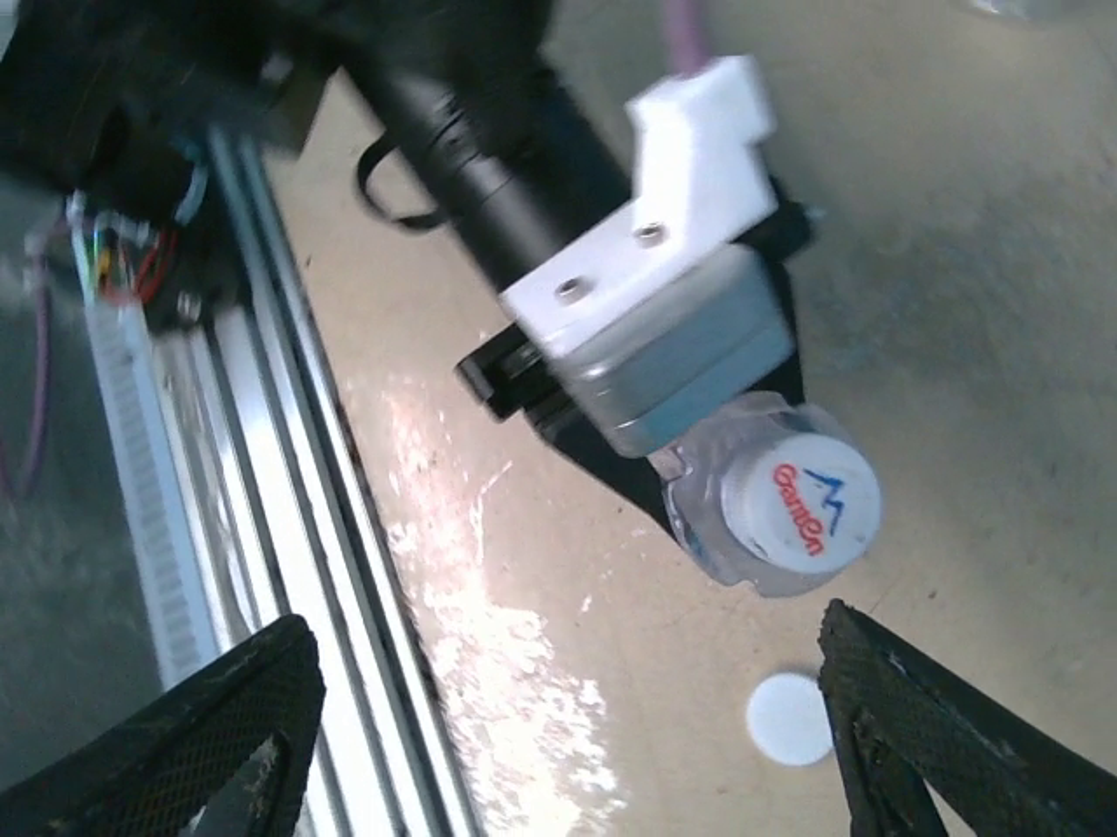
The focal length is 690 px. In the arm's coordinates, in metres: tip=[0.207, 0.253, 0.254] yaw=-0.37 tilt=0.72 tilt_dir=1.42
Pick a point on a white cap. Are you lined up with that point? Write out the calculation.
White cap: pixel (805, 504)
Going straight down, the gripper lands at: (666, 589)
Error right in the picture ≈ 0.042 m
Error up in the picture ≈ 0.024 m
Picture right, in the arm's axes = (cos(yaw), sin(yaw)) = (cos(-0.37), sin(-0.37)) = (0.932, -0.362)
Picture up, in the arm's axes = (-sin(yaw), cos(yaw)) = (0.362, 0.932)
Move = error right * picture right + error up * picture up = 0.042 * (0.932, -0.362) + 0.024 * (0.362, 0.932) = (0.048, 0.007) m
New position = tip + move = (0.207, 0.253) + (0.048, 0.007) = (0.255, 0.260) m
Distance to move = sqrt(0.048^2 + 0.007^2) = 0.049 m
Lined up (within 0.02 m)? 0.049 >= 0.02, so no
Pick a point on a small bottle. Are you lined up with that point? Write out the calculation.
Small bottle: pixel (770, 489)
Going straight down, the gripper lands at: (666, 589)
Error right in the picture ≈ 0.034 m
Error up in the picture ≈ 0.027 m
Picture right, in the arm's axes = (cos(yaw), sin(yaw)) = (cos(-0.37), sin(-0.37)) = (0.932, -0.362)
Picture up, in the arm's axes = (-sin(yaw), cos(yaw)) = (0.362, 0.932)
Move = error right * picture right + error up * picture up = 0.034 * (0.932, -0.362) + 0.027 * (0.362, 0.932) = (0.041, 0.013) m
New position = tip + move = (0.207, 0.253) + (0.041, 0.013) = (0.248, 0.266) m
Distance to move = sqrt(0.041^2 + 0.013^2) = 0.043 m
Lined up (within 0.02 m)? 0.043 >= 0.02, so no
